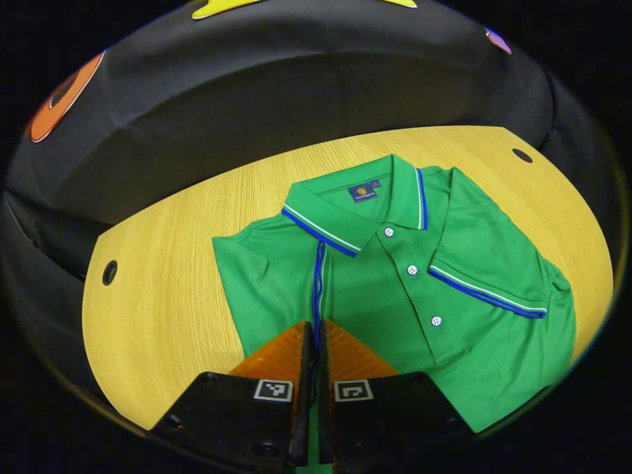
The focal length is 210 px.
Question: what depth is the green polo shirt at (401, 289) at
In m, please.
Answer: The camera is 0.157 m from the green polo shirt at (401, 289).

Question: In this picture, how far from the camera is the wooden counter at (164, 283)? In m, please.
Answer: Close to 0.205 m.

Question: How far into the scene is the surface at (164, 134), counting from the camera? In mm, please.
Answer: Depth: 207 mm.

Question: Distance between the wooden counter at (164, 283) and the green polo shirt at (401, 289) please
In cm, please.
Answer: Best guess: 26.1 cm.

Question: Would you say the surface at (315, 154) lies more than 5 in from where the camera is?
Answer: yes

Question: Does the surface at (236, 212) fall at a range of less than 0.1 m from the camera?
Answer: no

